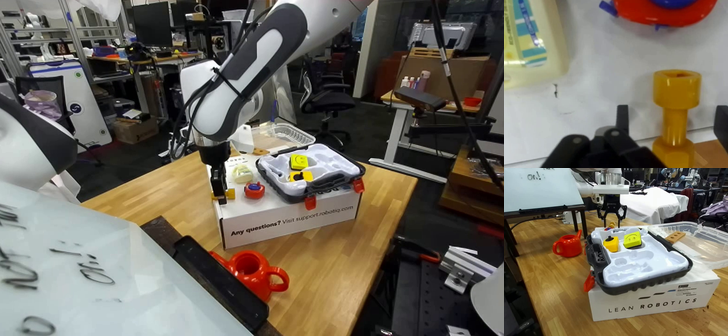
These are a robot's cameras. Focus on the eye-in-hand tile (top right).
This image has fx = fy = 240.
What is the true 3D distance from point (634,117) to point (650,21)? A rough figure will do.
3 inches.
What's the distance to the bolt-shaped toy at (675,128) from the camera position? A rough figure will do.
6 inches.
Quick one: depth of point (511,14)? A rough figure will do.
5 inches.
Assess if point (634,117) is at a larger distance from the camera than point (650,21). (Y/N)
Y.
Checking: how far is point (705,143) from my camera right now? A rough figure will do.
11 inches.
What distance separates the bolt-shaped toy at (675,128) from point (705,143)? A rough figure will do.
7 inches.
